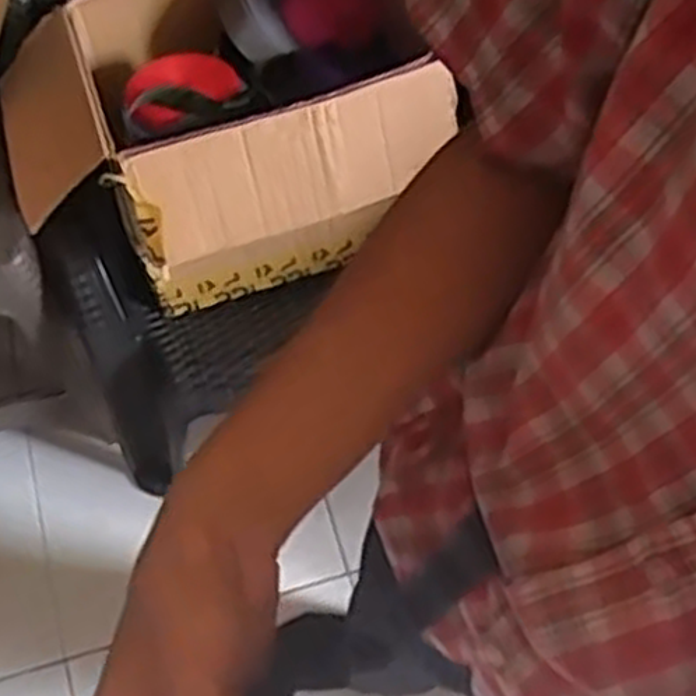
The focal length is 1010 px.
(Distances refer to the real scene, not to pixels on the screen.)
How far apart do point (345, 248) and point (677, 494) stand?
35.71 inches

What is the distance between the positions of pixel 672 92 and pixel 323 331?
18.6cm

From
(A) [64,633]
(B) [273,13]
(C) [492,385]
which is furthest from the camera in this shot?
(A) [64,633]

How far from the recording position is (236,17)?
1.229 m

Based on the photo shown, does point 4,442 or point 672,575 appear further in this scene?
point 4,442

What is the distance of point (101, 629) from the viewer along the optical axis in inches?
54.53

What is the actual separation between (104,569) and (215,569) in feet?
3.696

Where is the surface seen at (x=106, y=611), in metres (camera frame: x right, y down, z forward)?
(-0.332, 0.362, 1.393)

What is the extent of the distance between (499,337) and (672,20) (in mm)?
199

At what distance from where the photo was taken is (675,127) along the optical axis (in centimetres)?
28.1

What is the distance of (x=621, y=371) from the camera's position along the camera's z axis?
1.131ft

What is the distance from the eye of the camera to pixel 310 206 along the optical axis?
1.080 m

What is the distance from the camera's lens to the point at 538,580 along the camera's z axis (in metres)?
0.380

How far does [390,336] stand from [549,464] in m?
0.082

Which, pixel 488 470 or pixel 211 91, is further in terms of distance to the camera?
pixel 211 91

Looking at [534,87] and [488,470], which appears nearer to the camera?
[534,87]

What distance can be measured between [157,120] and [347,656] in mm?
695

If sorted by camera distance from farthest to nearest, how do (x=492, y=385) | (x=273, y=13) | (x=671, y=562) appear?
(x=273, y=13)
(x=492, y=385)
(x=671, y=562)

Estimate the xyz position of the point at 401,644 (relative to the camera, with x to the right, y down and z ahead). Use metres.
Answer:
(0.067, 0.372, 1.290)

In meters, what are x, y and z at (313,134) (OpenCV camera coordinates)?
(-0.035, -0.220, 1.032)

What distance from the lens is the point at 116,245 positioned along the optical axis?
114.1 centimetres

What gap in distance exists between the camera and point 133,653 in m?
0.369

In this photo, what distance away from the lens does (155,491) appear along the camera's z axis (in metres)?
1.423
